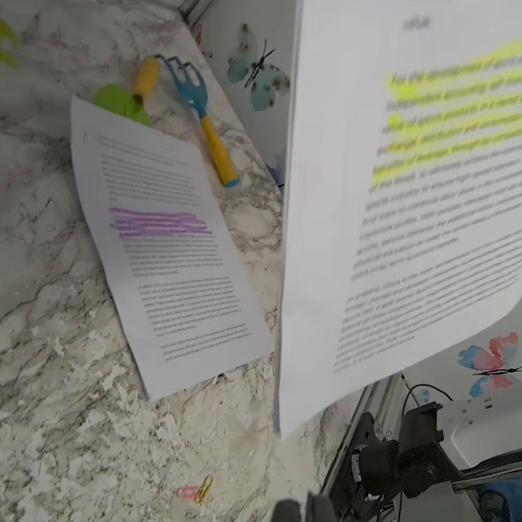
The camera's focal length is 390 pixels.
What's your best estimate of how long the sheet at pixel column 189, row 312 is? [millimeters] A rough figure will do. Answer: 300 mm
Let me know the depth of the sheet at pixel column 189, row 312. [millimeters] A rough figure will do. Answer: 449 mm
